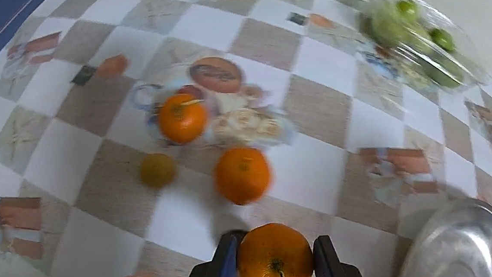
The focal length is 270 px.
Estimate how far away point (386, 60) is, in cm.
29.2
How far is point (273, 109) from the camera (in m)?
0.229
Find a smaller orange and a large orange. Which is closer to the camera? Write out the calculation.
Smaller orange: pixel (182, 118), depth ≈ 17.6 cm
Large orange: pixel (273, 256), depth ≈ 11.4 cm
Compare the depths: 11.4 < 17.6
Closer to the camera: large orange
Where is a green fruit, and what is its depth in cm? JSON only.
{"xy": [441, 37], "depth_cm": 31.2}
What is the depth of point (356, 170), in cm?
22.7
